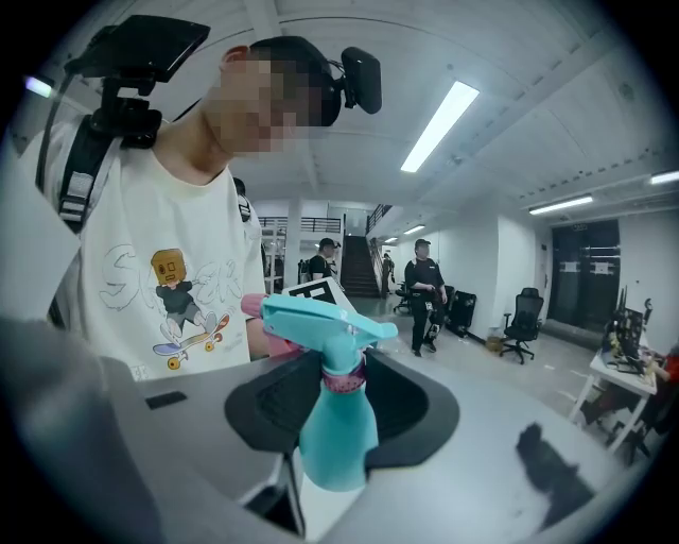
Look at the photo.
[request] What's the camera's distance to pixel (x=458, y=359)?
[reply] 2.06 metres
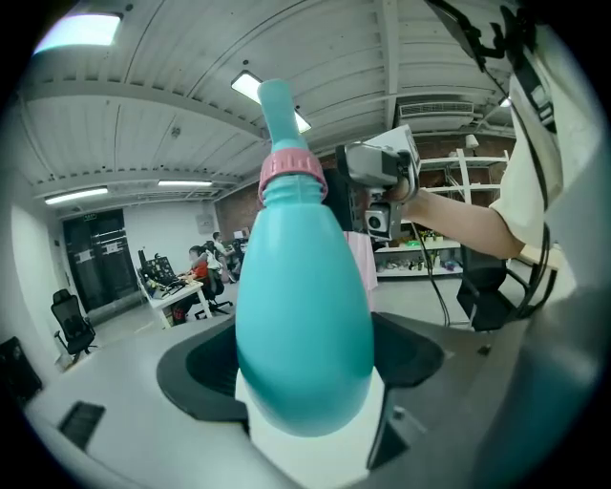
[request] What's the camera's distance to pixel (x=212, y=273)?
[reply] 1.93 metres
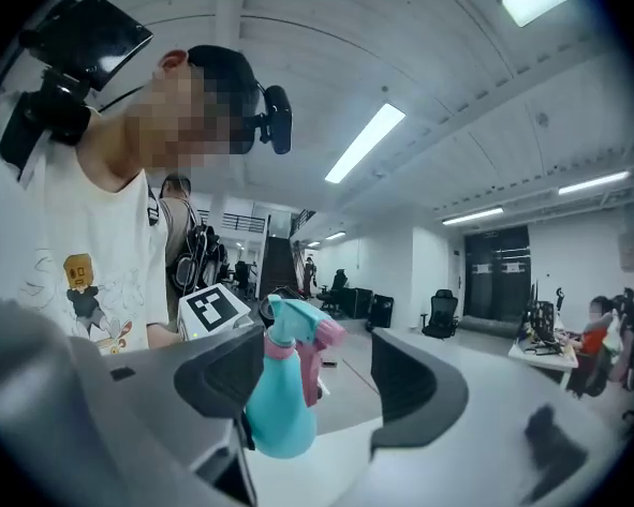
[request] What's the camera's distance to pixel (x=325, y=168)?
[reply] 2.47 metres
